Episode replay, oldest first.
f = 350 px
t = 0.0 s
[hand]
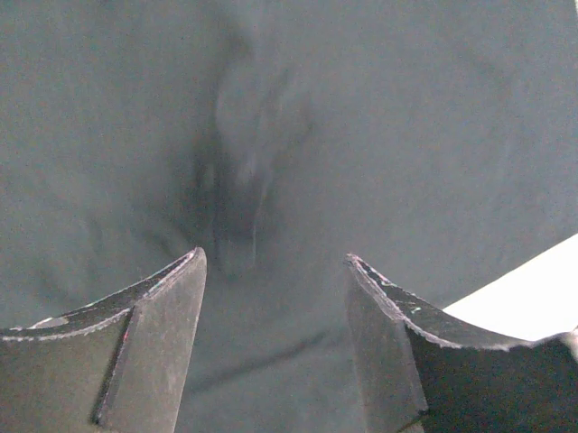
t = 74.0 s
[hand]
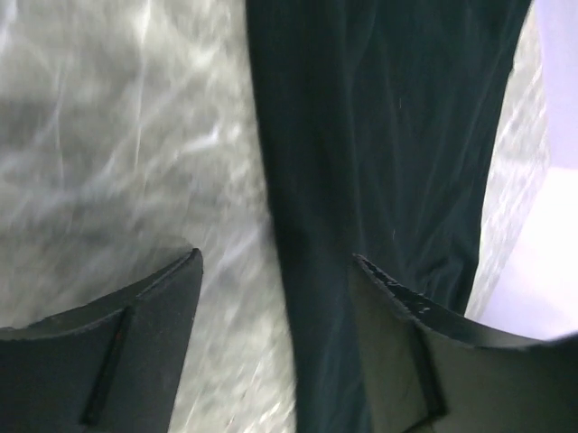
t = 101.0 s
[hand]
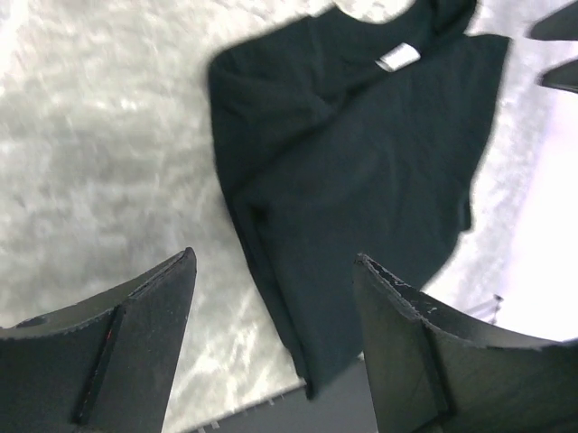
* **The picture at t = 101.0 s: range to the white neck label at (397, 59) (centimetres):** 25.9
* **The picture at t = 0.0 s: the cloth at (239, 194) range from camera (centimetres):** 25.7
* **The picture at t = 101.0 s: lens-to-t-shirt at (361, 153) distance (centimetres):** 25.9
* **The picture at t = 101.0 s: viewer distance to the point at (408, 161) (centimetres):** 30.0
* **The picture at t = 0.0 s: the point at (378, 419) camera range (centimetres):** 9.2
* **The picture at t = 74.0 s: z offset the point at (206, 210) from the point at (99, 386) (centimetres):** 7.7
